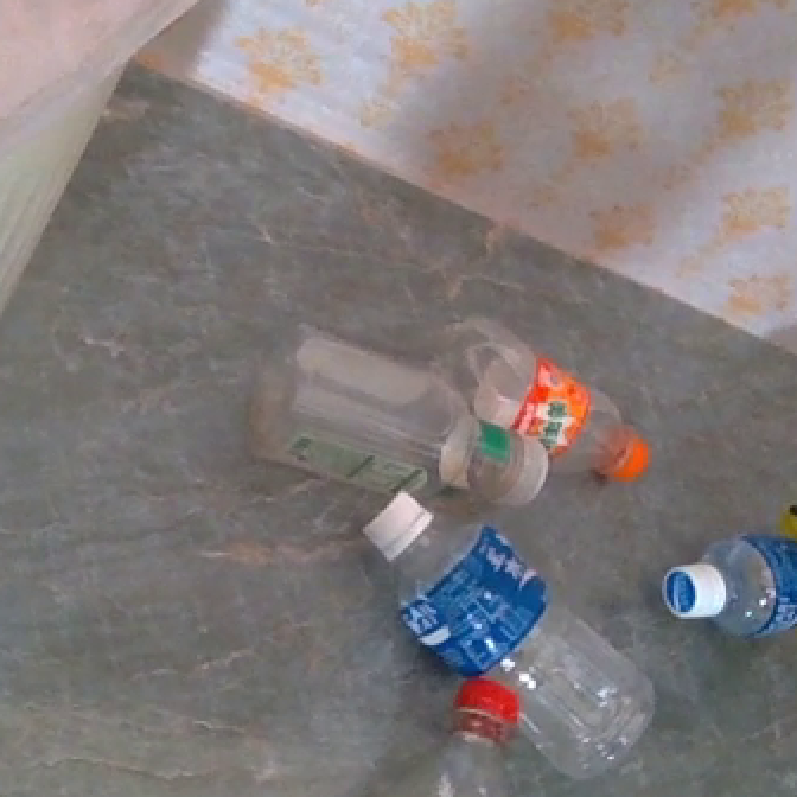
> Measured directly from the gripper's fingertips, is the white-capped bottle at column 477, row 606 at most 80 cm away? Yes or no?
yes
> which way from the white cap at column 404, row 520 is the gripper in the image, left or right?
left
